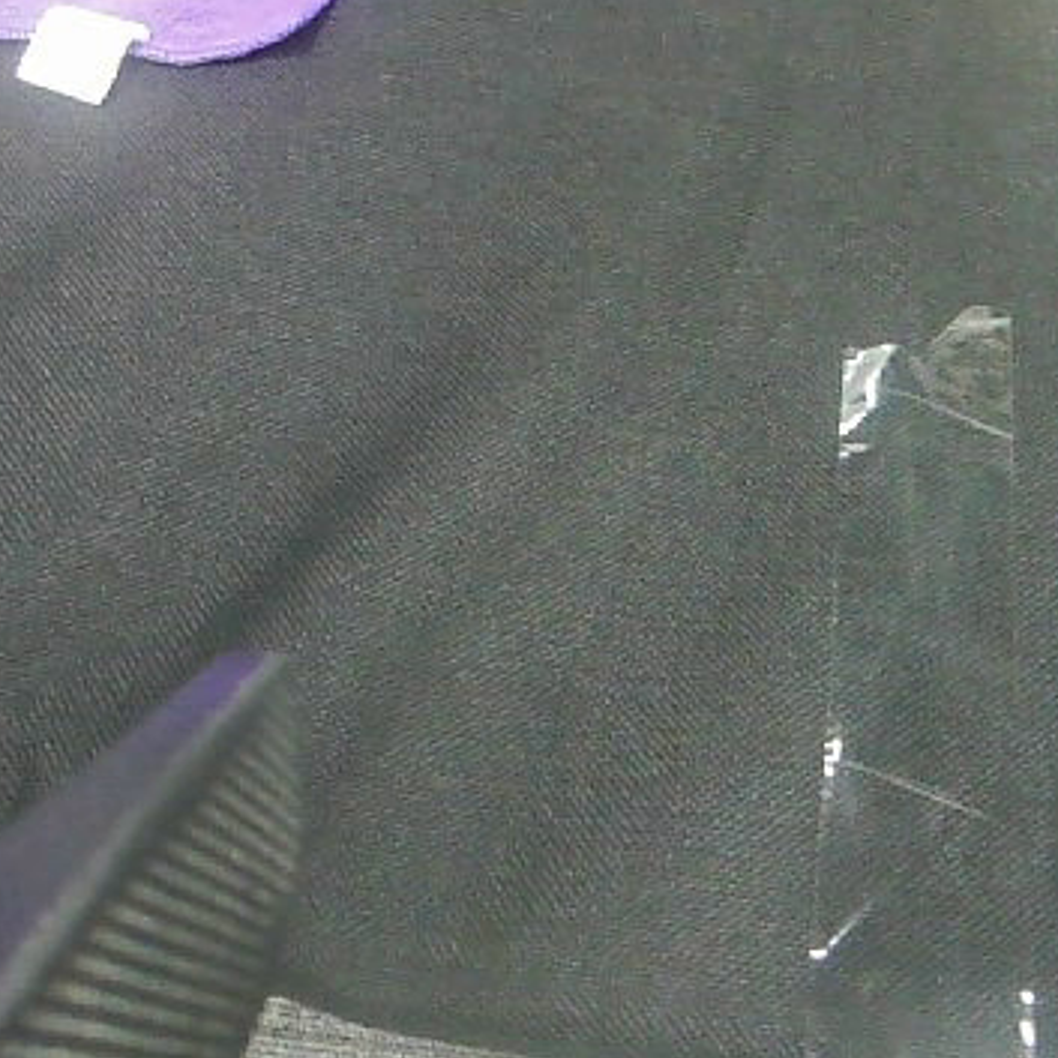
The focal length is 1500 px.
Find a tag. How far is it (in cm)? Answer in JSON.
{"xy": [82, 55], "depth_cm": 45.0}
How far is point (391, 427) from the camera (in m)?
0.38
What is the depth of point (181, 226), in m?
0.42
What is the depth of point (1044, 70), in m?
0.45
